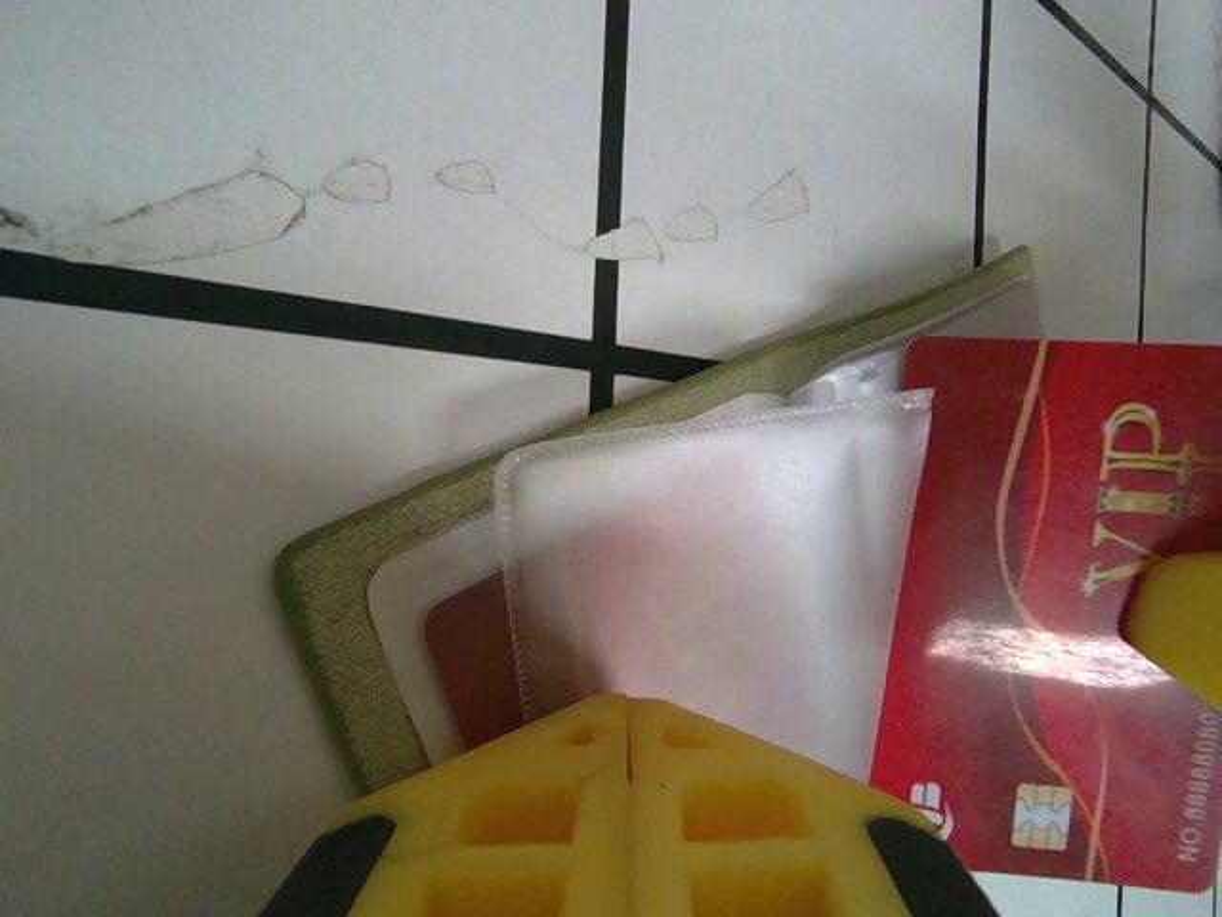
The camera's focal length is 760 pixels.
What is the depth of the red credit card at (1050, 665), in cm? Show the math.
True size ≈ 8.3 cm
Edges: (1043, 873), (1062, 342)
Apparent size = √((1062 − 1043)² + (873 − 342)²) = 531 px
Distance = focal length × true size ÷ apparent size = 760 × 8.3 ÷ 531 = 11.9 cm
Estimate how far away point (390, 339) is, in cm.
8.2
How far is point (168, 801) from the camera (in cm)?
7.0
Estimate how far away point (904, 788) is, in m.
0.12
